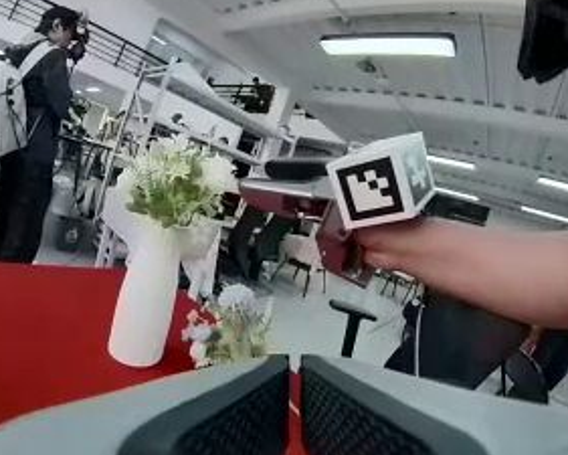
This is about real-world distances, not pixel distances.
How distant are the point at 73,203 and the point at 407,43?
344.5 cm

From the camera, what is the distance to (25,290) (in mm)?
514

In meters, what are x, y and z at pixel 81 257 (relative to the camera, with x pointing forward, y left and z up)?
(2.616, 1.895, -0.301)

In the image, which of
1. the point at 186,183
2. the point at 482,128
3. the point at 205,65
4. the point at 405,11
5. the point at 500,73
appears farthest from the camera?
the point at 205,65

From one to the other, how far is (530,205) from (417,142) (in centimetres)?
594.8

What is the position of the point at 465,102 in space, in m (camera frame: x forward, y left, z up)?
(3.154, -2.190, 1.506)

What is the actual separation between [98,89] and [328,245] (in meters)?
9.40

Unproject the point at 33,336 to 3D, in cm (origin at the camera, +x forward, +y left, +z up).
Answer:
(40.9, 40.3, -17.9)

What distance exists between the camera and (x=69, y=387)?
0.35 m

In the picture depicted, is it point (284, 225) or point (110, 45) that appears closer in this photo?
point (284, 225)

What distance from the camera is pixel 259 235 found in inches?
125.09

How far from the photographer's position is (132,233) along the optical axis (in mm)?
1891

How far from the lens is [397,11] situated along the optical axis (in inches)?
74.54

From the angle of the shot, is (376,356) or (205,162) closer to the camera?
(205,162)

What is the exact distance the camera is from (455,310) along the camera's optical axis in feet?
4.12

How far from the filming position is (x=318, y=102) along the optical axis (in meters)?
4.42

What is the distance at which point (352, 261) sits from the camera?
1.113ft

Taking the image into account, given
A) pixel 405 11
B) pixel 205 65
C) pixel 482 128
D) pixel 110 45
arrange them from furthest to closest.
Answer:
pixel 205 65 → pixel 110 45 → pixel 482 128 → pixel 405 11

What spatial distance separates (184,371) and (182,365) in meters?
0.02

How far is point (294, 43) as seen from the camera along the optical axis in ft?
10.68

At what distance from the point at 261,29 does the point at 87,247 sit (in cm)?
302.4

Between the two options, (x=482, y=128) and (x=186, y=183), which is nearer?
(x=186, y=183)

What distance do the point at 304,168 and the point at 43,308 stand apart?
539 mm
